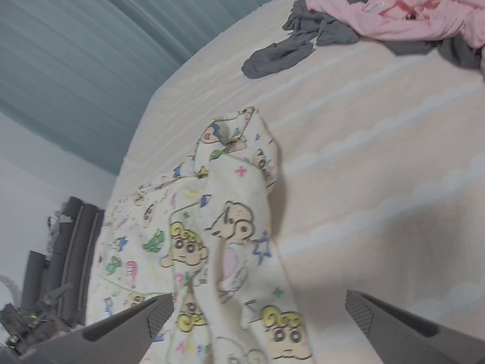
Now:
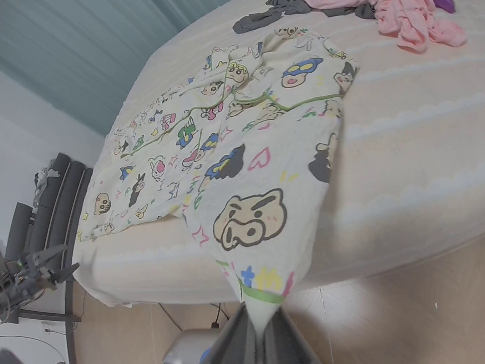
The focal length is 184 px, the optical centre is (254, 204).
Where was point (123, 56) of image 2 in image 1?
[126, 95]
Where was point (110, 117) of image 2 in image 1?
[120, 157]
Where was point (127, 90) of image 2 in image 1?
[135, 130]
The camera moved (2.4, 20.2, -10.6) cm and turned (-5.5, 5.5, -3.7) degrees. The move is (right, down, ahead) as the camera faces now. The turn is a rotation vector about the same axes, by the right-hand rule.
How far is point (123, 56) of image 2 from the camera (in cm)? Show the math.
Same point in image 1: (126, 95)
Lens distortion: too large to triangulate
Depth by eye ≈ 112.8 cm
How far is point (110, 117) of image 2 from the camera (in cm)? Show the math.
Same point in image 1: (120, 157)
Lens distortion: too large to triangulate
Depth by eye ≈ 164.8 cm
